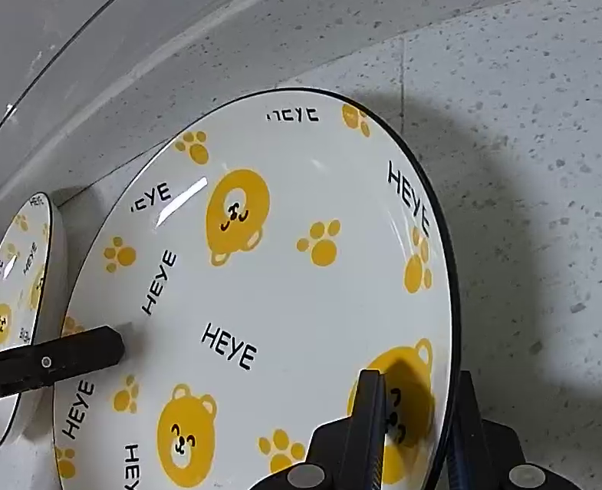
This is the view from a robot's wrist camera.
- Distance of the surface at 338,340 from the lens? Round it.
- In this image, the depth of the surface at 338,340 is roughly 15 centimeters.
- What depth does the camera see the surface at 222,58 at? Round it.
- The distance from the camera to the surface at 222,58 is 24 centimeters.
- Identify whichever of the surface at 166,90 and the surface at 587,123 lies farther from the camera.
- Looking at the surface at 166,90 and the surface at 587,123, the one further back is the surface at 166,90.
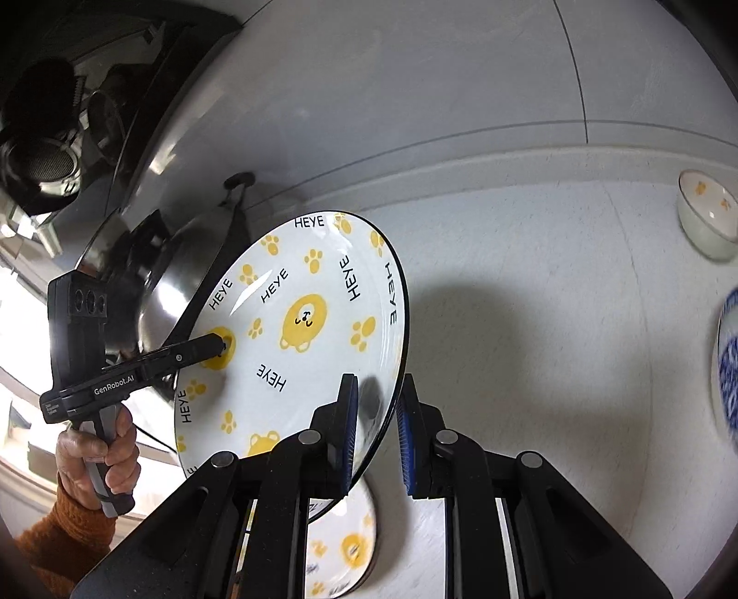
- Distance of the surface at 183,268 from the lens? Round it.
- In this image, the depth of the surface at 183,268 is roughly 32 centimeters.
- What depth does the camera see the surface at 452,320 at? Round it.
- The distance from the camera to the surface at 452,320 is 30 centimeters.
- Identify whichever of the surface at 312,476 and the surface at 211,271 lies farther from the camera.
- Looking at the surface at 312,476 and the surface at 211,271, the one further back is the surface at 211,271.
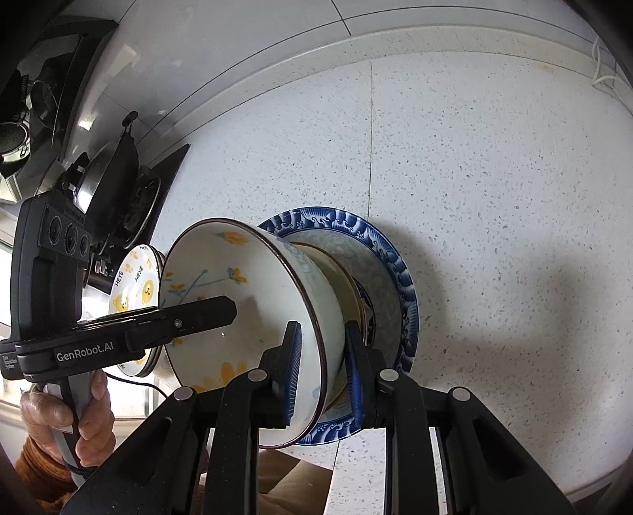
- Distance of the surface at 293,214 from the lens? Round it.
- In this image, the depth of the surface at 293,214 is roughly 22 centimeters.
- What depth does the camera see the surface at 408,132 at? Round it.
- The distance from the camera to the surface at 408,132 is 26 centimeters.
- Identify whichever of the surface at 147,294 and the surface at 232,89 lies farther from the camera.
- Looking at the surface at 147,294 and the surface at 232,89, the one further back is the surface at 232,89.
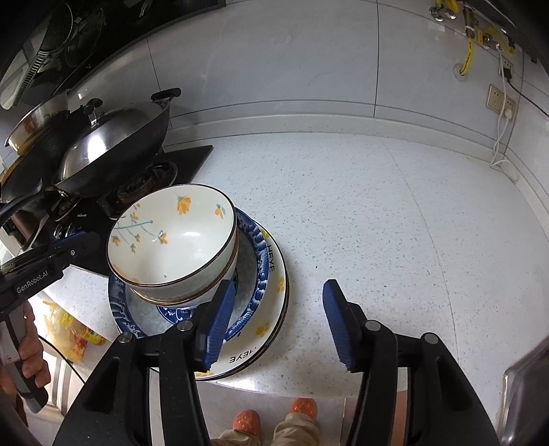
- Distance of the surface at 114,121 from the lens? Round it.
- In this image, the depth of the surface at 114,121 is roughly 27 centimeters.
- What depth does the camera see the surface at 258,257 at? Round it.
- The distance from the camera to the surface at 258,257 is 21 centimeters.
- Identify whichever of the surface at 302,169 and the surface at 302,413 lies farther from the camera.
- Looking at the surface at 302,169 and the surface at 302,413, the one further back is the surface at 302,413.
